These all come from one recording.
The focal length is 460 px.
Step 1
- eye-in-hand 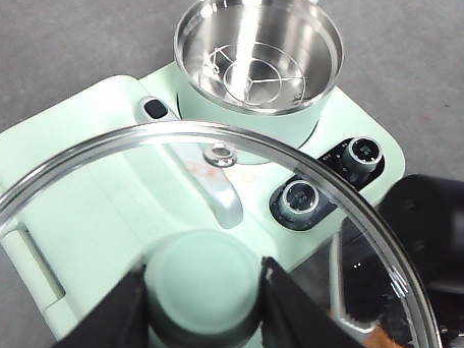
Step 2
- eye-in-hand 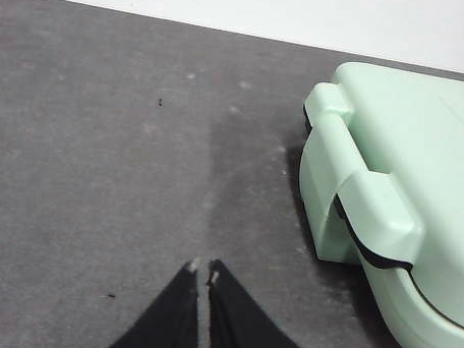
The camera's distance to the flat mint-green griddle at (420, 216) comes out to 0.229 m.
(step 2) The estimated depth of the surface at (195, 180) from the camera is 0.351 m.
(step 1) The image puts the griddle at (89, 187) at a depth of 0.403 m.
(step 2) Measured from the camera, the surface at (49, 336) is 0.221 m away.
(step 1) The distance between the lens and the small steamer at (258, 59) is 0.484 m.
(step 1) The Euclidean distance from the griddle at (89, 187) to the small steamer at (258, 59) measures 0.217 m.
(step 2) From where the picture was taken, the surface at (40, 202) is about 0.295 m away.
